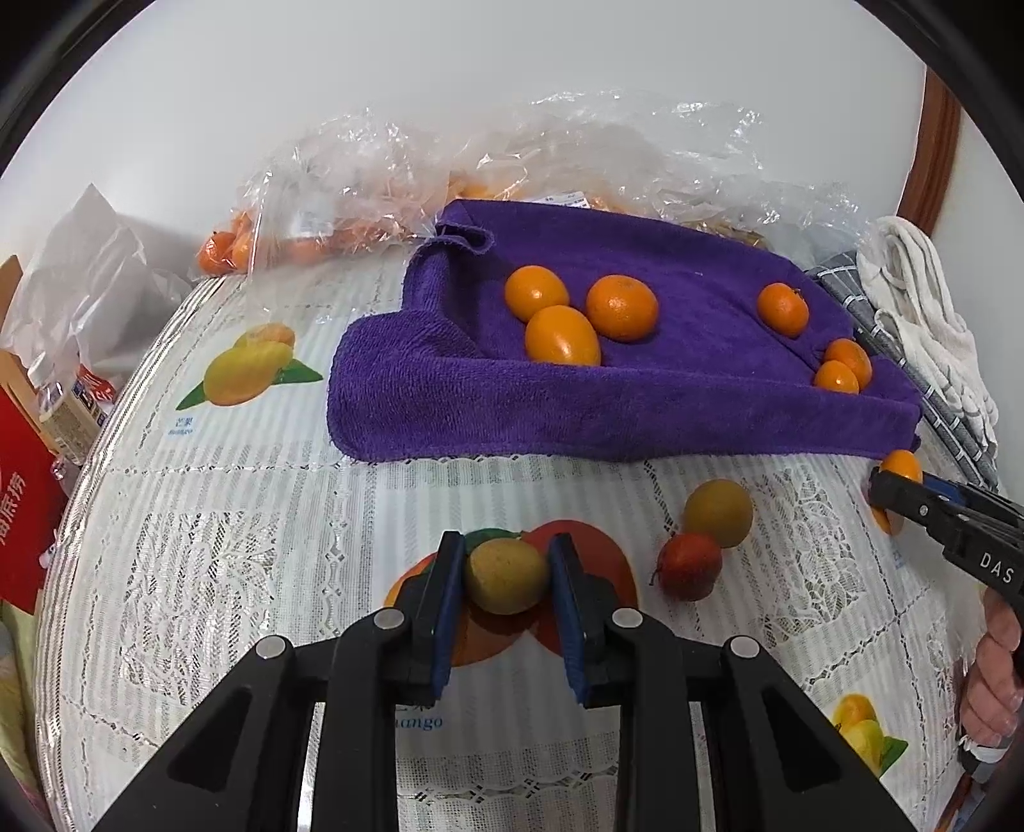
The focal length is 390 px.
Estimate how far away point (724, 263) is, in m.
0.282
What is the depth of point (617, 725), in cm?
9.2
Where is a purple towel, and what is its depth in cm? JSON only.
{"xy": [439, 377], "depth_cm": 12.9}
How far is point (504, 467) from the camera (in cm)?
15.1
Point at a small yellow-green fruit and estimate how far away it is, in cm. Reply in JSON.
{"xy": [506, 573], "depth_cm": 10.2}
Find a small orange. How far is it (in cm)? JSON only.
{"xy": [560, 336], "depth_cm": 16.0}
